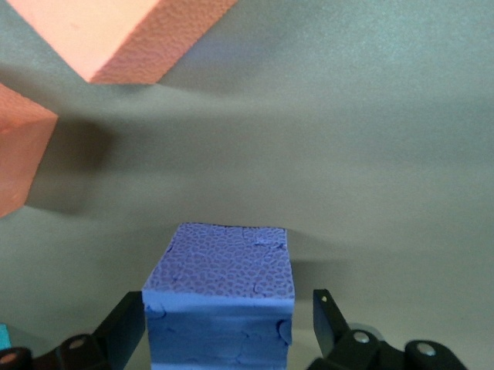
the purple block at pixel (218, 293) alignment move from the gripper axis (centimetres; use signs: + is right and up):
(-0.1, +2.3)
